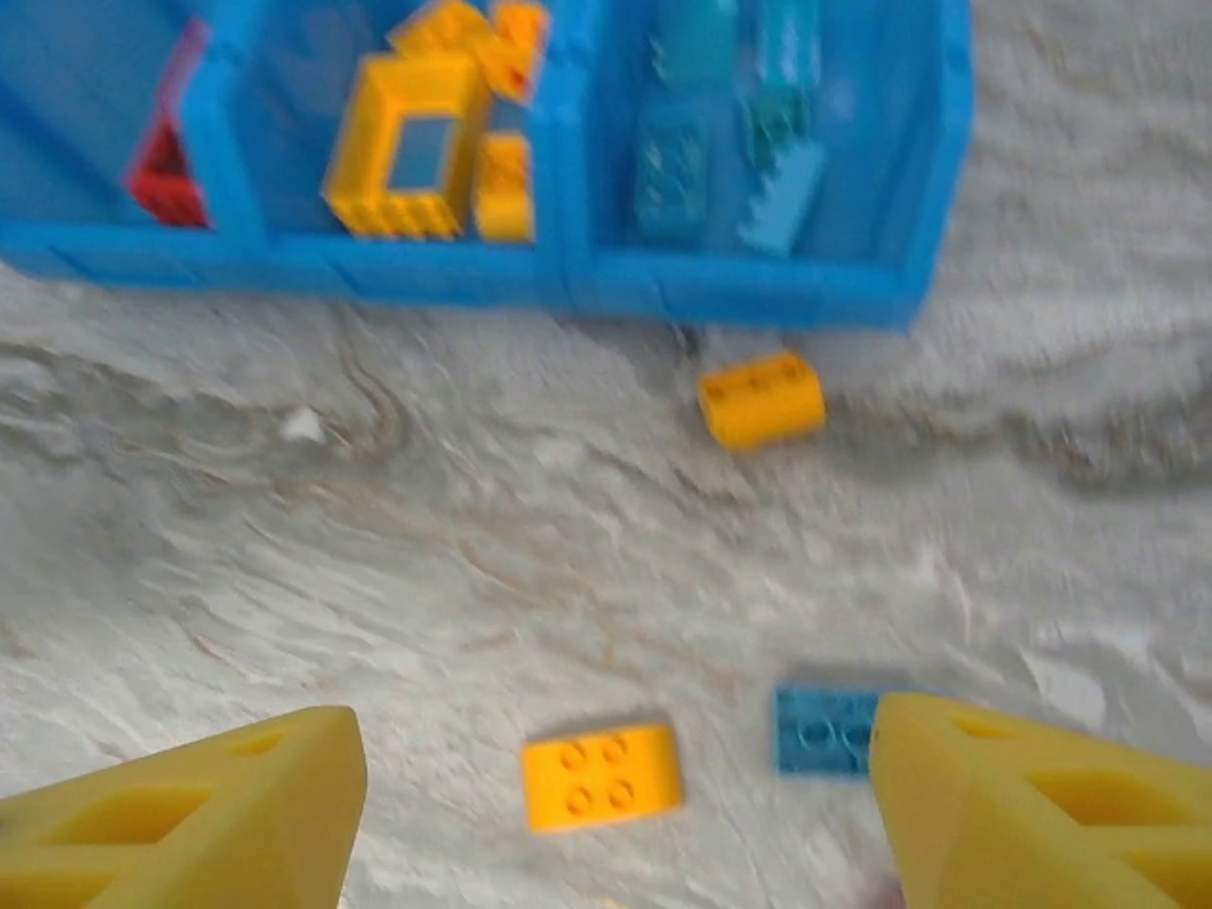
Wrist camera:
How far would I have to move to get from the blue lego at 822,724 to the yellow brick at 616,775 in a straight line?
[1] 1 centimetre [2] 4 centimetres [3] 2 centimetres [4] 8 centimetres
4
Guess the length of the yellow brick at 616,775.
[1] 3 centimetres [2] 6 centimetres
2
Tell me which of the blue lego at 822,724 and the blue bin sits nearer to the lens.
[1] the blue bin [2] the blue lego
2
